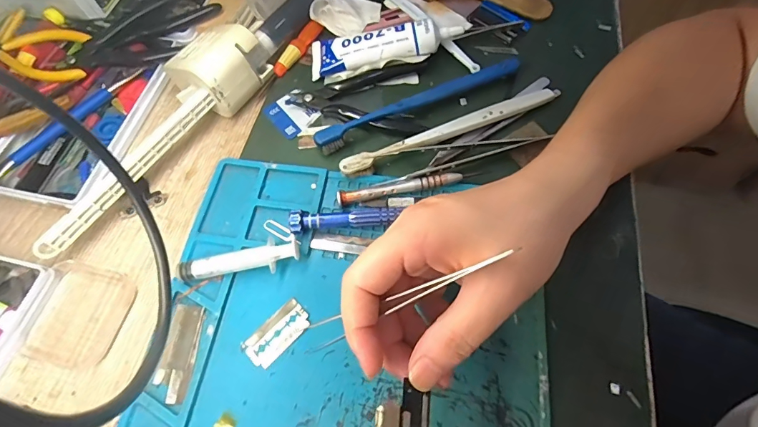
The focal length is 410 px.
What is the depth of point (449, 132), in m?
0.314
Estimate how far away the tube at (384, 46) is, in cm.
35.6
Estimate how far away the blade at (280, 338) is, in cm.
25.9
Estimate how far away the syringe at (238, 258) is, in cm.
27.8
